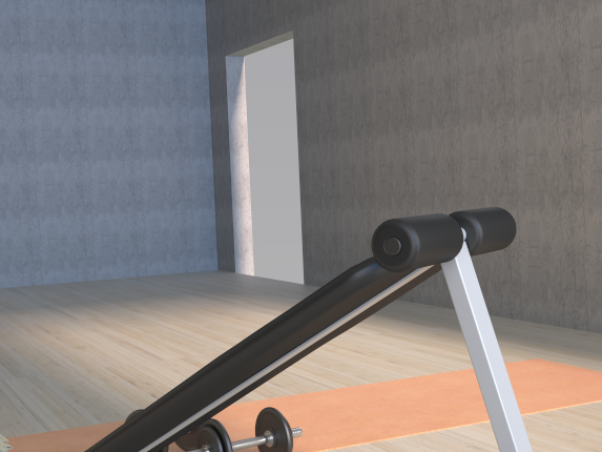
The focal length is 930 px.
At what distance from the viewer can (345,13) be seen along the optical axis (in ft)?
22.2

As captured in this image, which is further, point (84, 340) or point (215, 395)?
point (84, 340)

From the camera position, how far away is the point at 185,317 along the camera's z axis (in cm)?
587

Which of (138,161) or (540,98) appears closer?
(540,98)

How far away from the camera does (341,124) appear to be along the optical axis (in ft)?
22.6

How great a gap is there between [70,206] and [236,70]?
202cm

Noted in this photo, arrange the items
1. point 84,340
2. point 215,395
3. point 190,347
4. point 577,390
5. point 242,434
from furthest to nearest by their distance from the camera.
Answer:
point 84,340
point 190,347
point 577,390
point 242,434
point 215,395

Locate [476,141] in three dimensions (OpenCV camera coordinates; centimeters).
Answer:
(102, -49, 549)

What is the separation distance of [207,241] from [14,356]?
15.1ft

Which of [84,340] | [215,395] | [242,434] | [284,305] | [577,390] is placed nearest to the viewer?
[215,395]

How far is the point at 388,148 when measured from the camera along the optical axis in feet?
20.8

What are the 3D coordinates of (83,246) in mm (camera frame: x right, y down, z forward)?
(-2039, 192, 8659)

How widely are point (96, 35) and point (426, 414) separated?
6.43 meters

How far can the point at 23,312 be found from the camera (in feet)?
21.2

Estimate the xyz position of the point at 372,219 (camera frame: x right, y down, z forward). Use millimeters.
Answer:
(501, -48, 6583)

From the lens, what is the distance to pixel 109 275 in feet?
28.8

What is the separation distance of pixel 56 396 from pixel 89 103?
537cm

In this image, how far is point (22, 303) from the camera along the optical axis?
7.06 meters

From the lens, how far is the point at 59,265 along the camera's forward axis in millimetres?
8563

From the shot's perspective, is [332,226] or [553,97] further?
[332,226]

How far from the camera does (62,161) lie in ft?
28.1

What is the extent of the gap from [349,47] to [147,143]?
2.90 meters

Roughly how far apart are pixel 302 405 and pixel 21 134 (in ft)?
19.0
